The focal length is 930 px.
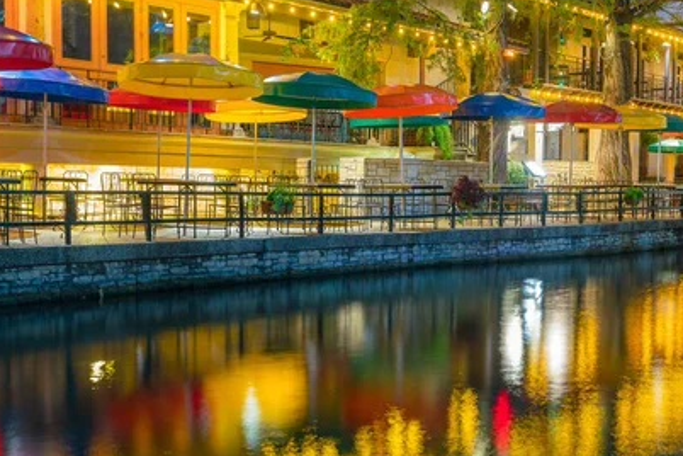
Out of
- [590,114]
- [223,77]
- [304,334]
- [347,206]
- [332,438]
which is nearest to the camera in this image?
[332,438]

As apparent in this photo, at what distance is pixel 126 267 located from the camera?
43.7 feet

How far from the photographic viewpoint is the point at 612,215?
81.5ft

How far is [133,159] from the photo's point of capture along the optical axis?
2258 cm

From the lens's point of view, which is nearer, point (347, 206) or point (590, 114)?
point (347, 206)

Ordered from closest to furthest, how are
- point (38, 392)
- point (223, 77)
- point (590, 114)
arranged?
point (38, 392) < point (223, 77) < point (590, 114)

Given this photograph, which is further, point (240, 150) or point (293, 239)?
point (240, 150)

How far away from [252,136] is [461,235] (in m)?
8.66

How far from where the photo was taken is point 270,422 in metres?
6.90

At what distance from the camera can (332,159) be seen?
27107 millimetres

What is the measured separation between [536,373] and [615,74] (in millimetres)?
22451

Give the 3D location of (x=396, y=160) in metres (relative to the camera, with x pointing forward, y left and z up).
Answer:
(23.20, -1.38, 1.67)

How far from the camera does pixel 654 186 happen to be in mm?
27769

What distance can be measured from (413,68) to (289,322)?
74.9ft

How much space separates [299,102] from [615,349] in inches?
375

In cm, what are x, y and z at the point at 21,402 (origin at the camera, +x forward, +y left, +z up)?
(749, 253, -138)

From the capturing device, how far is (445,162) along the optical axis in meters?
24.6

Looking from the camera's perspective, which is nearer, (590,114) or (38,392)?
(38,392)

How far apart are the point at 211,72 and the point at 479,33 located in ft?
49.6

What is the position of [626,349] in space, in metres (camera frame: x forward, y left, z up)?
(9.81, -3.05, -1.30)

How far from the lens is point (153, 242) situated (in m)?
13.6

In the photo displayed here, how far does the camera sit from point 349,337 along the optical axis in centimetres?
1033

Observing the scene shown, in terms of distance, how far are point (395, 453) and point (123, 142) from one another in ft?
57.3
